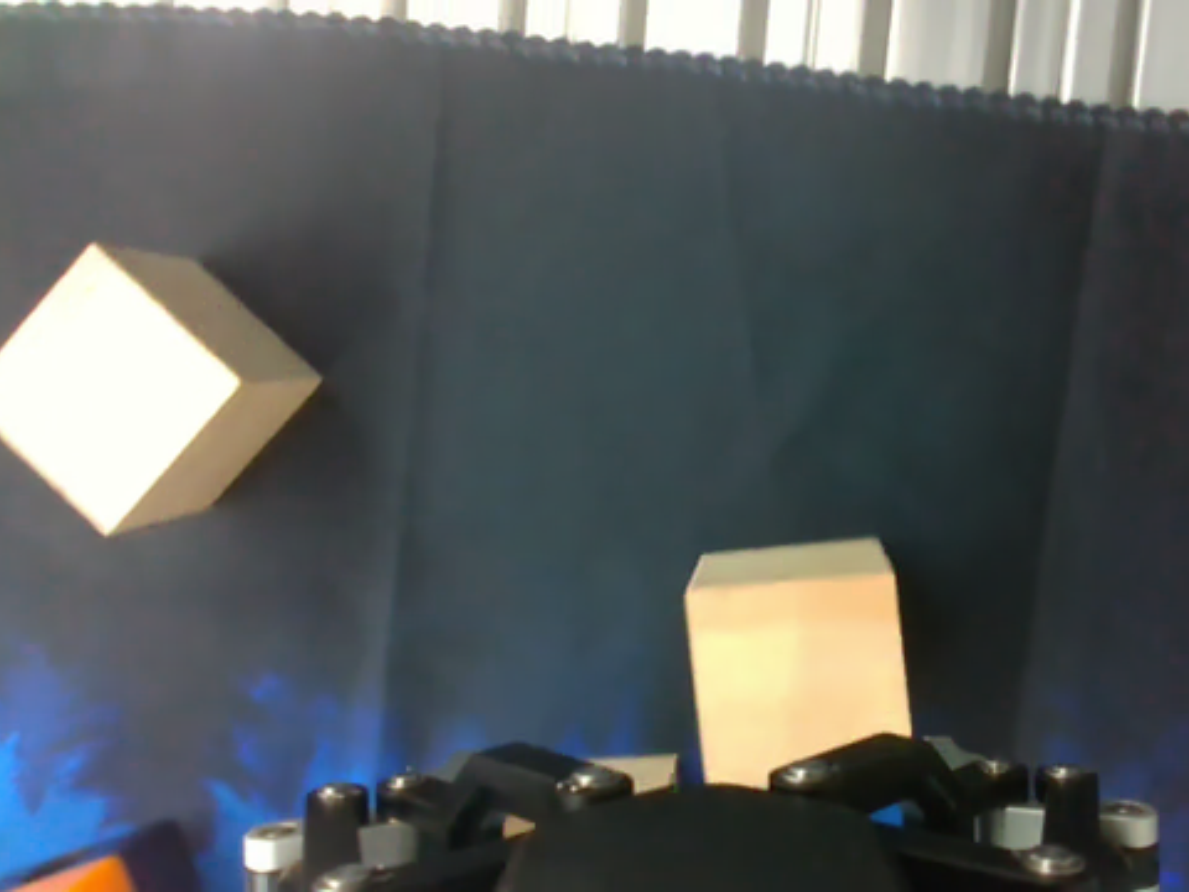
The width across the block seen at (144, 385) works out to 8 centimetres.
